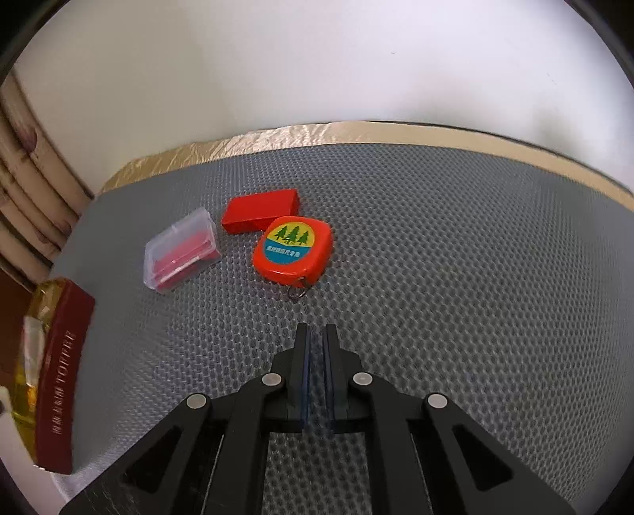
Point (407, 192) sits 6.8 inches from the camera.
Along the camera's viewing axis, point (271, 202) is 7.1 inches out.
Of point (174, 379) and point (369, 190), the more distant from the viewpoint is point (369, 190).
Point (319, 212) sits 7.0 inches from the camera.
